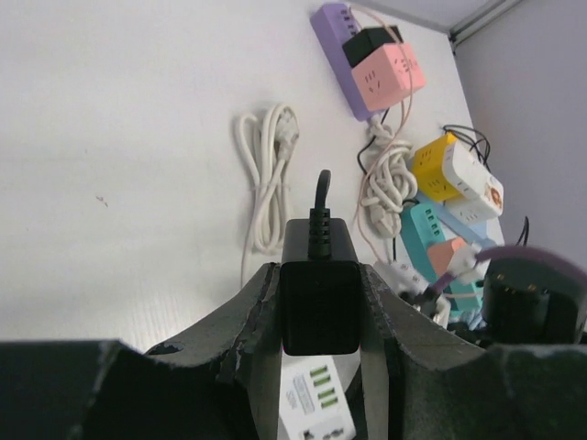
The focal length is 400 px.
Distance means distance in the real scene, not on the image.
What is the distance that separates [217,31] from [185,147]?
15.3 centimetres

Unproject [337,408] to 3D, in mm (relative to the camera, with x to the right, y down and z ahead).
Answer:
(34, 142, 296)

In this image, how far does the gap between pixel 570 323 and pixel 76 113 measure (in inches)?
16.70

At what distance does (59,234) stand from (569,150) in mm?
729

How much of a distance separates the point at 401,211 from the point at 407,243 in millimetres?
60

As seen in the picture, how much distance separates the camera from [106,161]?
36.4 centimetres

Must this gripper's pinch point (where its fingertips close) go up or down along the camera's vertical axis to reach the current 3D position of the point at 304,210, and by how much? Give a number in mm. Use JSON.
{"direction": "up", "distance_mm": 31}

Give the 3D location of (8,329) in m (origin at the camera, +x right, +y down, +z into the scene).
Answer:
(-0.203, 0.079, 0.300)

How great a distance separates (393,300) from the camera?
0.332ft

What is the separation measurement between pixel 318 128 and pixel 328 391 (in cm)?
32.3

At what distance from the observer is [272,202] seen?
1.454 feet

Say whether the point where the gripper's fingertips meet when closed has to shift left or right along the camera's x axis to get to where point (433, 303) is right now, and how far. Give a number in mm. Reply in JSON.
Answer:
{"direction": "right", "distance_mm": 86}

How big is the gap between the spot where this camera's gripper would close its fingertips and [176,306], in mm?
248

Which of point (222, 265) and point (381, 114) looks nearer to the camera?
point (222, 265)

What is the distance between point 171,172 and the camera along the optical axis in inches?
15.38

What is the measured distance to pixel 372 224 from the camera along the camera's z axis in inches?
19.98

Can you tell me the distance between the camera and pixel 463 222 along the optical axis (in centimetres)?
55.1

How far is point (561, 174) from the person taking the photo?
644 millimetres

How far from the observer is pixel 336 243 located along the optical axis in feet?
0.448

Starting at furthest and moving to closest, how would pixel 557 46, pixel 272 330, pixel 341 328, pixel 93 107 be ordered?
pixel 557 46
pixel 93 107
pixel 341 328
pixel 272 330

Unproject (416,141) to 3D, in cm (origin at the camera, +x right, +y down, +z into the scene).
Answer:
(18.9, -11.9, 59.4)

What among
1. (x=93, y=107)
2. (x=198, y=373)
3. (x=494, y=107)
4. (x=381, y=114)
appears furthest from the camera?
(x=494, y=107)

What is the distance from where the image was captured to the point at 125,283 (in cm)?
34.6

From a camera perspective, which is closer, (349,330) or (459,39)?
(349,330)

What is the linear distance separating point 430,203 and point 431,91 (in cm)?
23.3

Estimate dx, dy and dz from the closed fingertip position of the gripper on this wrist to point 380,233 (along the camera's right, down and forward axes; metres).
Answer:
(0.102, -0.003, 0.361)
